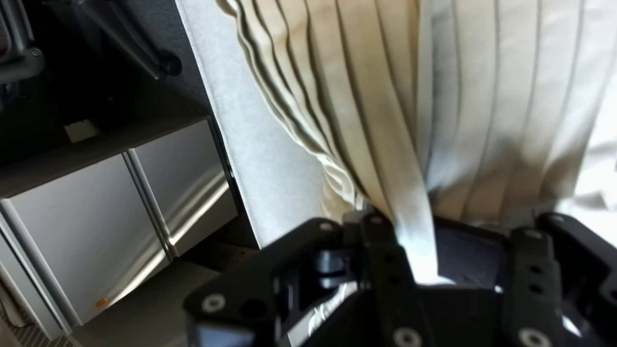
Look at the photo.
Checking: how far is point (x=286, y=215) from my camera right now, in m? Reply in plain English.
From the lens, point (x=286, y=215) is about 0.410 meters away.
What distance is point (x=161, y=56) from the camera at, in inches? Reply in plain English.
The z-distance from the camera to point (x=161, y=56) is 45.9 inches.
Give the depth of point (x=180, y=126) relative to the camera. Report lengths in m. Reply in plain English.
The camera sees point (x=180, y=126) at a depth of 1.131 meters.
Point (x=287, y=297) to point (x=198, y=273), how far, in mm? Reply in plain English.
The real-world distance between point (x=287, y=297) and point (x=198, y=273) is approximately 1144 millimeters.
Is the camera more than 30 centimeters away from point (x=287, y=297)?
nope
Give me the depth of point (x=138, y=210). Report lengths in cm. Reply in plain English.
The z-distance from the camera to point (x=138, y=210) is 100.5 centimeters.
